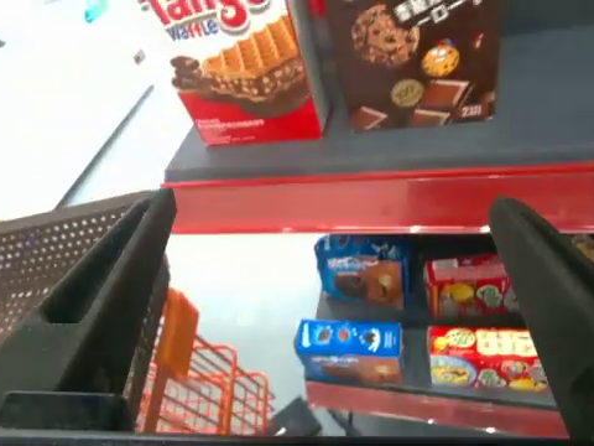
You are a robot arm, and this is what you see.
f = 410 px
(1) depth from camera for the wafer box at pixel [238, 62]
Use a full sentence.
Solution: Along the camera's viewing axis, the wafer box at pixel [238, 62] is 25.8 centimeters out.
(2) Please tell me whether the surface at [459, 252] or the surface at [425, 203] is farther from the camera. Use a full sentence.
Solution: Between the surface at [459, 252] and the surface at [425, 203], the greater distance from the camera belongs to the surface at [459, 252].
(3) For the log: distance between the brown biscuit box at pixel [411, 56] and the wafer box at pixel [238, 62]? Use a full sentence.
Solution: Between the brown biscuit box at pixel [411, 56] and the wafer box at pixel [238, 62], the distance is 10.6 centimeters.
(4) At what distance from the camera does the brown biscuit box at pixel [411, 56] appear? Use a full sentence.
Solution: The distance between the lens and the brown biscuit box at pixel [411, 56] is 23.2 centimeters.
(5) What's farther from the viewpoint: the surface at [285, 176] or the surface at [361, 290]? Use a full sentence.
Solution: Measured from the camera, the farther of the surface at [285, 176] and the surface at [361, 290] is the surface at [361, 290].
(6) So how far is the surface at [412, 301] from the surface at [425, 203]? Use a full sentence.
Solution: The surface at [412, 301] and the surface at [425, 203] sit about 41.7 centimeters from each other.
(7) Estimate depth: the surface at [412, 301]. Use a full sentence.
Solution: The camera is separated from the surface at [412, 301] by 62.7 centimeters.
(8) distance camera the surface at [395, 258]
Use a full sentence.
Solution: Seen from the camera, the surface at [395, 258] lies at a depth of 58.2 centimeters.
